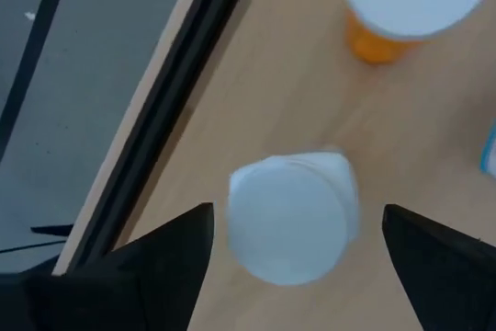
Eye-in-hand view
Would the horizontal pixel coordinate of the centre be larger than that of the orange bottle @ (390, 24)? No.
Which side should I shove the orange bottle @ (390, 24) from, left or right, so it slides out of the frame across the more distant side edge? Right.
